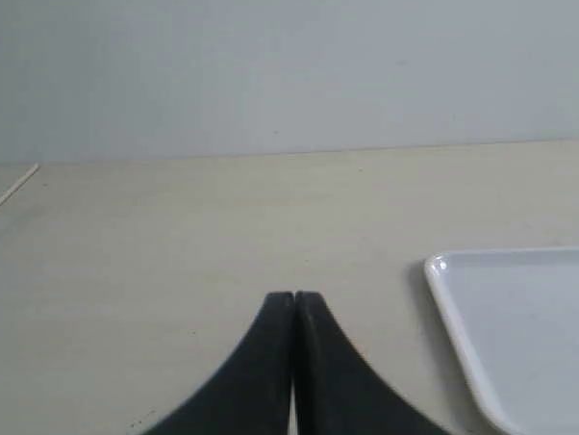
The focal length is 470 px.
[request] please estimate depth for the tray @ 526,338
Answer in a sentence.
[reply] In camera coordinates, the tray @ 526,338 has a depth of 36.5 cm.
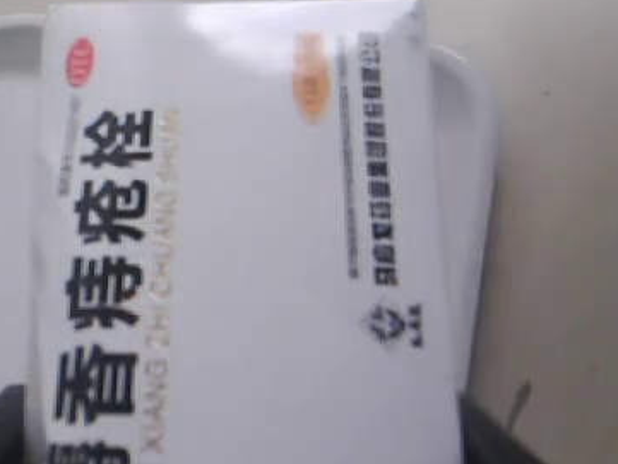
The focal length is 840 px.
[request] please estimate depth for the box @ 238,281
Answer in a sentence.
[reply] In camera coordinates, the box @ 238,281 has a depth of 10.4 cm.
